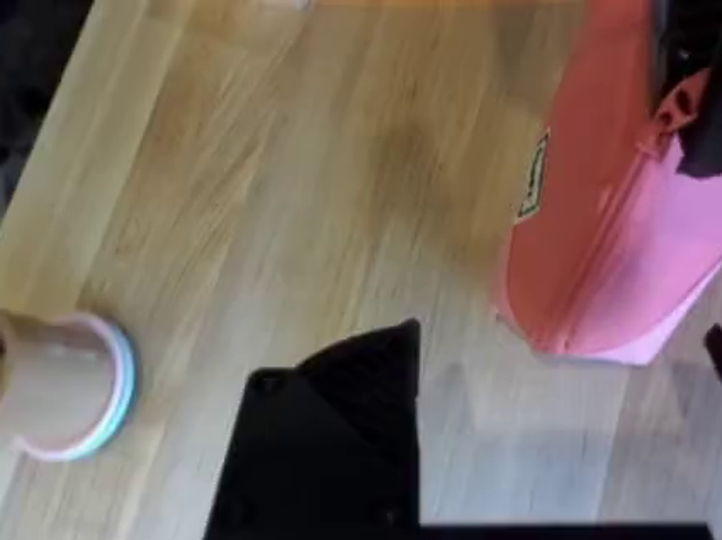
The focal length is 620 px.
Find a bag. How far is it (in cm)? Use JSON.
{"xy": [629, 230], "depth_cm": 20.7}
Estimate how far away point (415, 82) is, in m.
0.350
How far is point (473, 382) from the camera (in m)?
0.300
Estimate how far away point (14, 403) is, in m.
0.292
